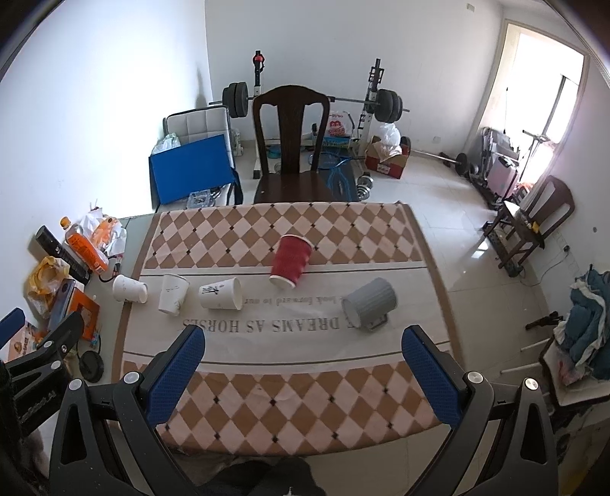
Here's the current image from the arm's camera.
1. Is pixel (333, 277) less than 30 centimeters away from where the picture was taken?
No.
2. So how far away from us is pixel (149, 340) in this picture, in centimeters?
It's about 47.1 centimeters away.
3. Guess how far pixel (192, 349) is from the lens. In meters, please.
Roughly 0.099 meters from the viewpoint.
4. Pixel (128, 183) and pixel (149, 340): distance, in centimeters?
Around 79.5 centimeters, point to point.
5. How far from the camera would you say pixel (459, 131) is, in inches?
It's 83.2 inches away.
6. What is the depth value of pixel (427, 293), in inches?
Somewhere near 22.9 inches.
